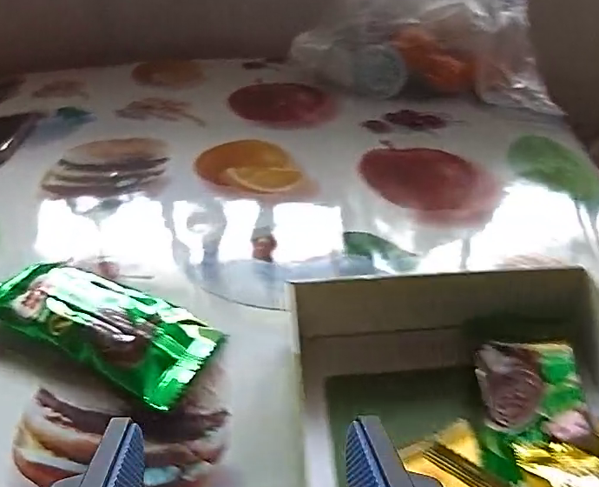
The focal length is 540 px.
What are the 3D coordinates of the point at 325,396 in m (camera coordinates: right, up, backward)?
(0.012, -0.063, -0.216)

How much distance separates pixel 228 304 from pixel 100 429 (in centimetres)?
8.9

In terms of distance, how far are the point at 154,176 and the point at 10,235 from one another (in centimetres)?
10.5

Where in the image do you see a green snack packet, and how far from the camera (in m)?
(104, 331), 0.226 m

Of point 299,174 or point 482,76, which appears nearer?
point 299,174

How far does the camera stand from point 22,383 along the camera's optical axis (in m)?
0.219

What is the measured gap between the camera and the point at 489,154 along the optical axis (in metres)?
0.381

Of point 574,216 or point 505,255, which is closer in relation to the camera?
point 505,255

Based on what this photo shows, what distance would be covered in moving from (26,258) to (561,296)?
294 millimetres

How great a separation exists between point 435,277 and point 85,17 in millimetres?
508

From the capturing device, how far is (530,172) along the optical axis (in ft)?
1.182

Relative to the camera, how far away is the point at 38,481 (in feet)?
0.595

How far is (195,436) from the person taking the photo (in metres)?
0.203

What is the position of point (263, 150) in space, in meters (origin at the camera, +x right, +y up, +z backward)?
(-0.025, 0.066, -0.379)

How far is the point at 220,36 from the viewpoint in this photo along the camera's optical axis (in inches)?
21.54

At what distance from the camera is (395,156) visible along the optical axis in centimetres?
37.5

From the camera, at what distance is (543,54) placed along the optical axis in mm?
538

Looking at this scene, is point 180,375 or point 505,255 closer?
point 180,375
